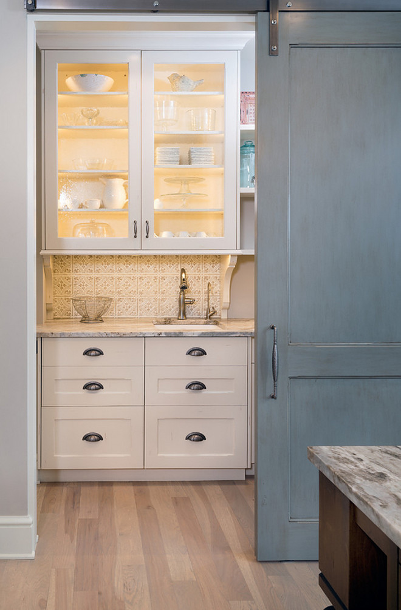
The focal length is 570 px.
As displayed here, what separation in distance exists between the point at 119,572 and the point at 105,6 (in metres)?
2.28

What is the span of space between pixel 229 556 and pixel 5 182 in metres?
1.84

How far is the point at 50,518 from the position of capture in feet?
9.07

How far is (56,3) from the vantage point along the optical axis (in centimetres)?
230

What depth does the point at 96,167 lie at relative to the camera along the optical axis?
11.2ft

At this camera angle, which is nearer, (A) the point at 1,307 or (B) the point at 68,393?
(A) the point at 1,307

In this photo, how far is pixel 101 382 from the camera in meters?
3.23

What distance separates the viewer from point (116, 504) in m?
2.95

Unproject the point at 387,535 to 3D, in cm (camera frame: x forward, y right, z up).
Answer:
(87, 29, -35)

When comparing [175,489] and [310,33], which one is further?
[175,489]

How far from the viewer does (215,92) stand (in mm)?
3404

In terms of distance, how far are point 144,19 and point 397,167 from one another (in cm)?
121

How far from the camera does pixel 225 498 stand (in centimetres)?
306

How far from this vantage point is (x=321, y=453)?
1.23 meters

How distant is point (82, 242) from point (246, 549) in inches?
76.1

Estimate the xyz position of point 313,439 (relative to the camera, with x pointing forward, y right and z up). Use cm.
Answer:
(237, 47, -56)

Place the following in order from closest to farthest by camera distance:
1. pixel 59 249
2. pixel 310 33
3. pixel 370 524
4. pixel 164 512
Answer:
1. pixel 370 524
2. pixel 310 33
3. pixel 164 512
4. pixel 59 249

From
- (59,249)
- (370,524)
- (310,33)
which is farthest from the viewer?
(59,249)

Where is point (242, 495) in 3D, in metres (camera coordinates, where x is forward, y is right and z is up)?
(3.10, 0.23, -1.04)

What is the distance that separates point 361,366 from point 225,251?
52.3 inches

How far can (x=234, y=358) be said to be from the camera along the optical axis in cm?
326

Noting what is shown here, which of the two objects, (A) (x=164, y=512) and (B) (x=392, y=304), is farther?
(A) (x=164, y=512)

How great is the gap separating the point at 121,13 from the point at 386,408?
6.48ft
